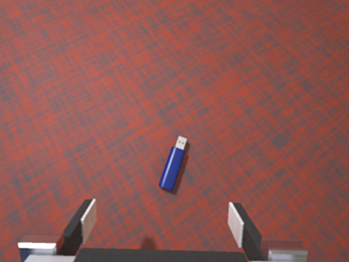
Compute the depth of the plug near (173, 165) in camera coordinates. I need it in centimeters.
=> 19.4 centimeters
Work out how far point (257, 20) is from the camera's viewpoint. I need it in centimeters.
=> 27.2 centimeters
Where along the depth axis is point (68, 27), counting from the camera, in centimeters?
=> 23.6 centimeters
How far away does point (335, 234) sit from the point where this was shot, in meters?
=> 0.205 meters
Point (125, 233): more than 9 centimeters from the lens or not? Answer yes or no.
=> Yes
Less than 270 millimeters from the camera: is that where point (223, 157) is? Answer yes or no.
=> Yes
